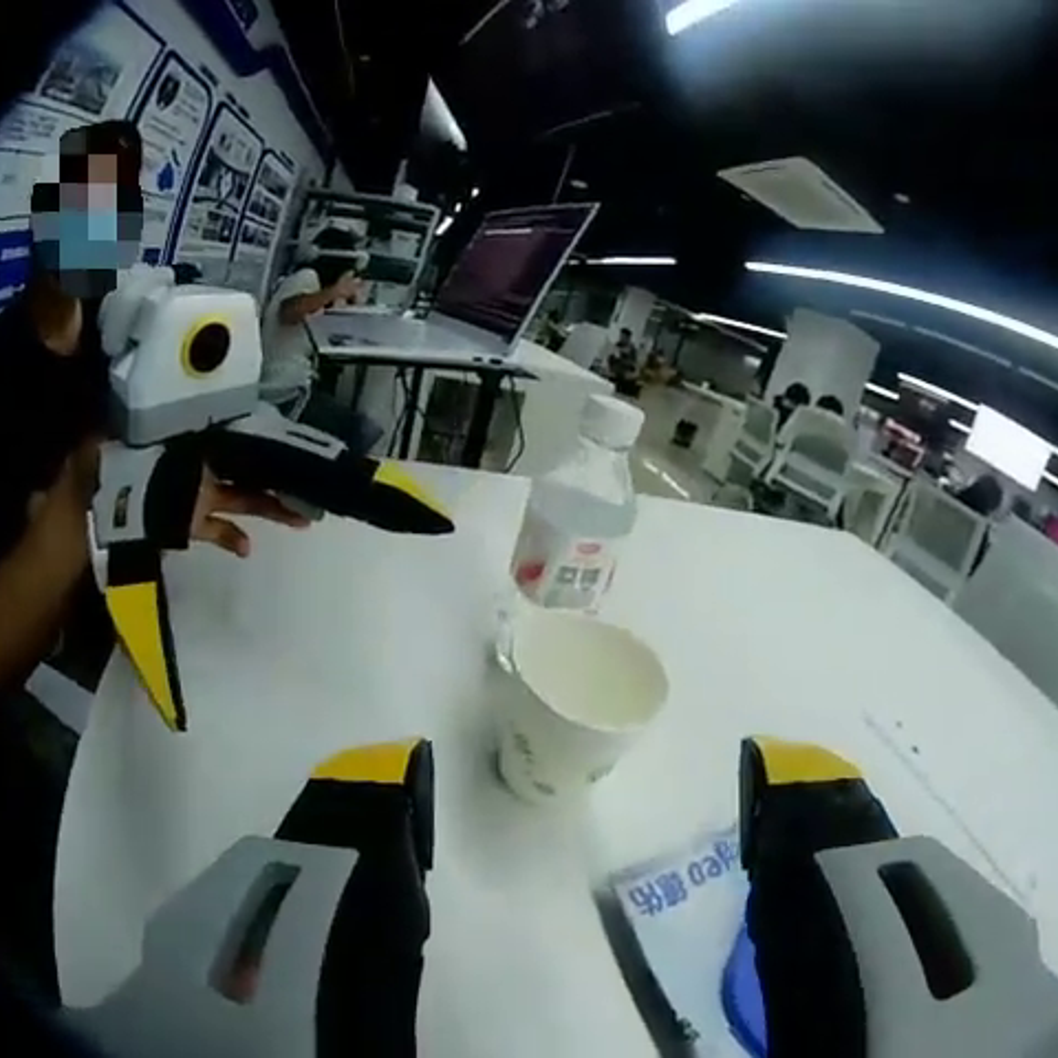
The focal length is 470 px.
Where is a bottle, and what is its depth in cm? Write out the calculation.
Location: (583, 508)
Opposite edges: (531, 488), (633, 518)
Span in the image = sqrt((633 - 531)^2 + (518 - 488)^2) = 106 px
Physical span ≈ 5.6 cm
Depth = focal length * physical span / span in the image = 470 * 5.6 / 106 = 24.8 cm
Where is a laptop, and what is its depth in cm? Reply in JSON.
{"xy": [514, 258], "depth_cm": 58.4}
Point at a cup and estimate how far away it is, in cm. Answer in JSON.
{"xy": [583, 682], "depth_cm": 19.2}
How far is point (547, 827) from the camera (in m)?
0.20
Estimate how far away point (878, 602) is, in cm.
61.9
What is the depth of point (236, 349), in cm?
15.3
